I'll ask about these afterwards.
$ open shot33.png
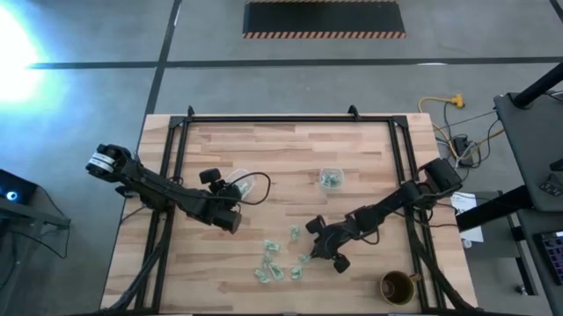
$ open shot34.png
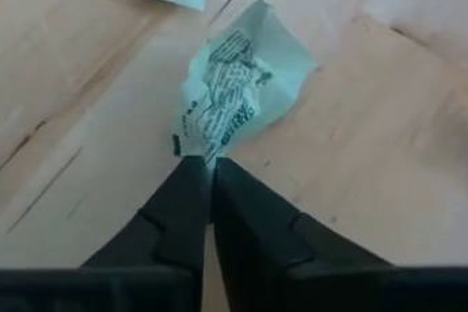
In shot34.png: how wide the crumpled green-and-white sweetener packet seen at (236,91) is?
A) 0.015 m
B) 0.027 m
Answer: B
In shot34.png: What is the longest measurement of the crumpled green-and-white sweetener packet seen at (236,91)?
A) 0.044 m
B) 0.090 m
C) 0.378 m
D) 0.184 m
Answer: A
